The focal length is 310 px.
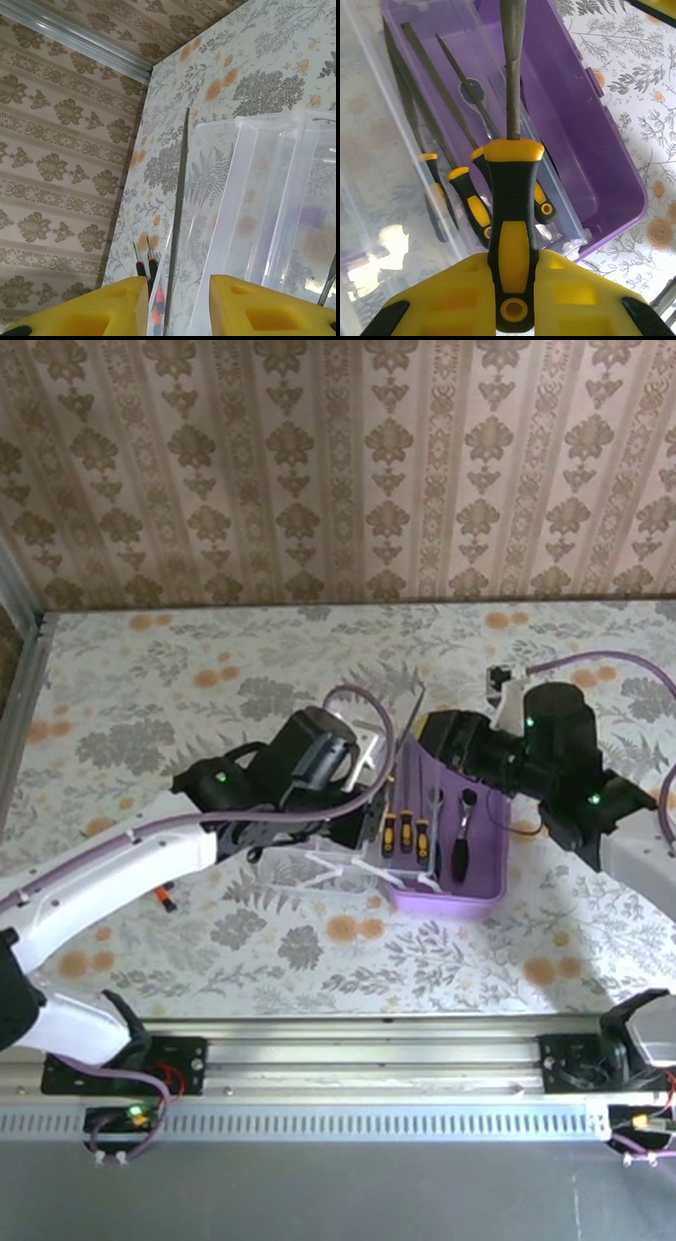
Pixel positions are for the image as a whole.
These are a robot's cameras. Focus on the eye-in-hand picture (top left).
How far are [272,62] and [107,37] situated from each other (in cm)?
48.5

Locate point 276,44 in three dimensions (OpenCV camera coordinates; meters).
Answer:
(0.152, -0.173, 0.435)

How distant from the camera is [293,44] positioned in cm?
40.7

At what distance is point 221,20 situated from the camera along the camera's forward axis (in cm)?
58.5

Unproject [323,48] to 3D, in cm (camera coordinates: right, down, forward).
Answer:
(18.5, -14.2, 36.3)

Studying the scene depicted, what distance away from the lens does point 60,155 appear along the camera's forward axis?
0.74 meters

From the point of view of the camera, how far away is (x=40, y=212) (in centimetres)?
71.0

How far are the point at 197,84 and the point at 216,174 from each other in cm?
21.0

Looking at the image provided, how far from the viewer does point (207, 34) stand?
2.015 ft

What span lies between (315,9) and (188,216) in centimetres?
33.6

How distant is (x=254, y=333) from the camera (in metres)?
0.06

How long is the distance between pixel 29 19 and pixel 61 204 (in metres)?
0.42

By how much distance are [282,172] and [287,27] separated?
0.28 metres

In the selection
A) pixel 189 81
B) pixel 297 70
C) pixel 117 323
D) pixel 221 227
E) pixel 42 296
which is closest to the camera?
pixel 117 323

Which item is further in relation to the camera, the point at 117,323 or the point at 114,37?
the point at 114,37

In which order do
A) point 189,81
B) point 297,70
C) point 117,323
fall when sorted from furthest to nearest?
point 189,81 → point 297,70 → point 117,323

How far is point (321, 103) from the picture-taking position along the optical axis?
1.129ft

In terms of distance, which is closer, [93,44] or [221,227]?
[221,227]

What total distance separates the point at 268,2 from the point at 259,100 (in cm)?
17.0

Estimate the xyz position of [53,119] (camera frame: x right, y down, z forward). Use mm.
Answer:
(-269, -113, 739)

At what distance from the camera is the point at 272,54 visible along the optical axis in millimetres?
437

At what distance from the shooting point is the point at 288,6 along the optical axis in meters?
0.44
